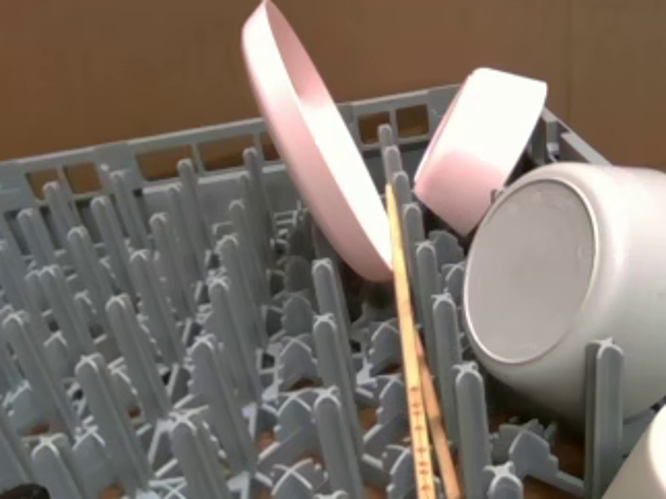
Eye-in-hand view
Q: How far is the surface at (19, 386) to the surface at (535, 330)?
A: The surface at (535, 330) lies at a distance from the surface at (19, 386) of about 32.5 cm.
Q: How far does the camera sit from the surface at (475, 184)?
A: Seen from the camera, the surface at (475, 184) lies at a depth of 42.2 cm.
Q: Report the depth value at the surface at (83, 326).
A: From where the picture was taken, the surface at (83, 326) is about 45.1 cm away.
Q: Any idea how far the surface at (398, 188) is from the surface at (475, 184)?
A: The segment joining the surface at (398, 188) and the surface at (475, 184) has a length of 5.9 cm.
